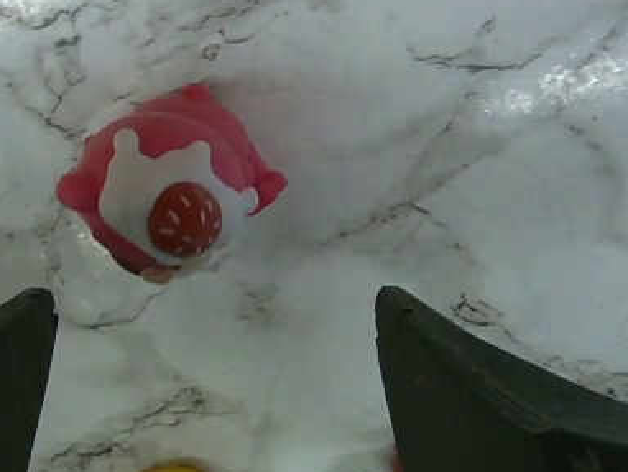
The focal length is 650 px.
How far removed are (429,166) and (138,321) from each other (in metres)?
0.10

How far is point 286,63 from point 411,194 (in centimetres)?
4.8

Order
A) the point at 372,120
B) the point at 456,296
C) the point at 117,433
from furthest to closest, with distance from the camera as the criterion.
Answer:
the point at 117,433
the point at 456,296
the point at 372,120

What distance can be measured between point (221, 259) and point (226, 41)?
2.39 inches

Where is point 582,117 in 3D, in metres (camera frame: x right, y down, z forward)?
(0.065, -0.029, 0.165)

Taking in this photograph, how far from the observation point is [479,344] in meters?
0.11

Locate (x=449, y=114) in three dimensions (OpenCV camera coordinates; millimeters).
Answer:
(33, -31, 165)

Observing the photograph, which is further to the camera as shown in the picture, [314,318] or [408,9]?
[314,318]

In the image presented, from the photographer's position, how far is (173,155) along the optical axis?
0.389ft

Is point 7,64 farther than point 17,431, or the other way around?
point 7,64

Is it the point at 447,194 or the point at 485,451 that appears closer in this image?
the point at 485,451

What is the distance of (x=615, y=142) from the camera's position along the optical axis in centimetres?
16.8

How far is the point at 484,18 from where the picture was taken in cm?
15.6

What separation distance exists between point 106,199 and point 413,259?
94mm

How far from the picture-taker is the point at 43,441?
21.4 centimetres

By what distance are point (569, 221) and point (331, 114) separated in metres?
0.07

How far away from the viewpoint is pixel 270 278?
0.19m

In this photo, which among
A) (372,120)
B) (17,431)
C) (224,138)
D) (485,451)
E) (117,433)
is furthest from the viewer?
(117,433)

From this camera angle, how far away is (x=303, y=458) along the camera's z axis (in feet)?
0.70

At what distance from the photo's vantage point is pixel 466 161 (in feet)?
0.56

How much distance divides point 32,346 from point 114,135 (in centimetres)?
4.7

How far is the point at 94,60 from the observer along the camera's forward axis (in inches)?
6.32

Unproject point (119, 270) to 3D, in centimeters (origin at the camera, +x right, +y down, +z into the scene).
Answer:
(-5.8, 1.0, 18.6)
